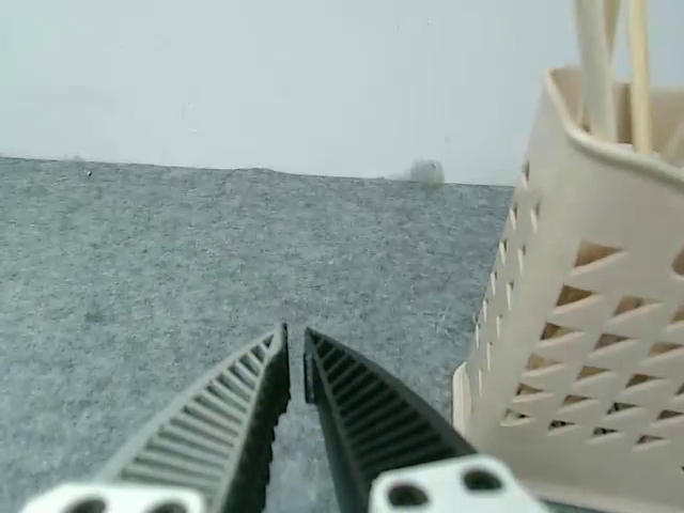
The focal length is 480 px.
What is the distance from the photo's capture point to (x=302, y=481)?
21.1 centimetres

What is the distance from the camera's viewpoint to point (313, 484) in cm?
21.1
